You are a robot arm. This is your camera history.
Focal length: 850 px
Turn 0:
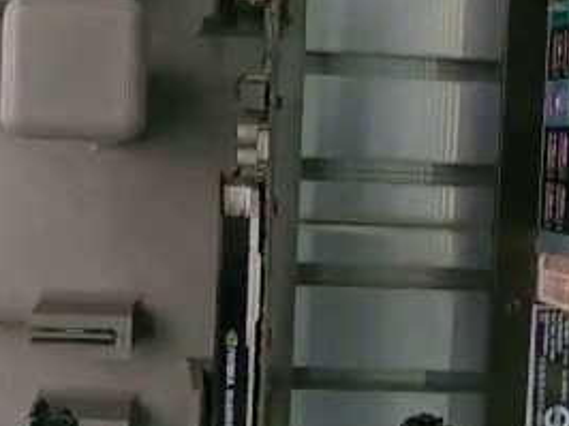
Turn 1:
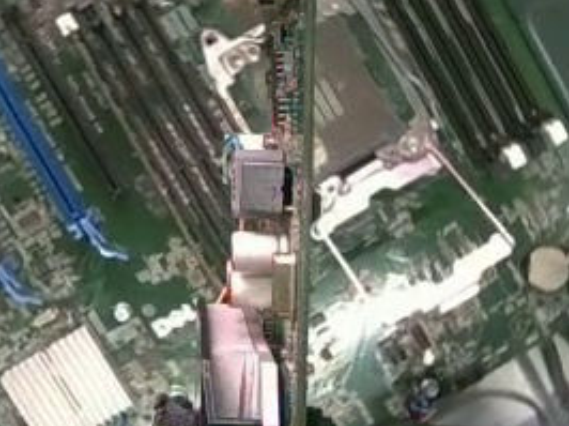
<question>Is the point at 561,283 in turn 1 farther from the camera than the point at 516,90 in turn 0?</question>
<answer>yes</answer>
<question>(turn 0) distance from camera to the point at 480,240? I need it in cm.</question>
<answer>roughly 33 cm</answer>
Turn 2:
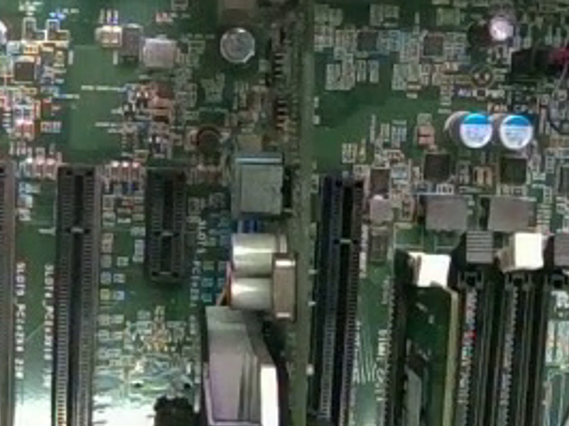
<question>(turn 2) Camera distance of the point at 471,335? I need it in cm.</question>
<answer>roughly 21 cm</answer>
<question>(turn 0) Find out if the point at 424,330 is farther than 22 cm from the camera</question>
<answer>yes</answer>
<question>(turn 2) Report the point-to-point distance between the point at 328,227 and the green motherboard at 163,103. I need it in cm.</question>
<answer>roughly 5 cm</answer>
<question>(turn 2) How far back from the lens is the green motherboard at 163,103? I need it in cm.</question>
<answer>roughly 20 cm</answer>
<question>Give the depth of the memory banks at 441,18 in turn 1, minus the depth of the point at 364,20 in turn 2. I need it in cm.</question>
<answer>17 cm</answer>
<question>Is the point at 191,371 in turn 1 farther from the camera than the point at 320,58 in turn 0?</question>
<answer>yes</answer>
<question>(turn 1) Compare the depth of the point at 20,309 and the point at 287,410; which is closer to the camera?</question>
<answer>the point at 287,410</answer>
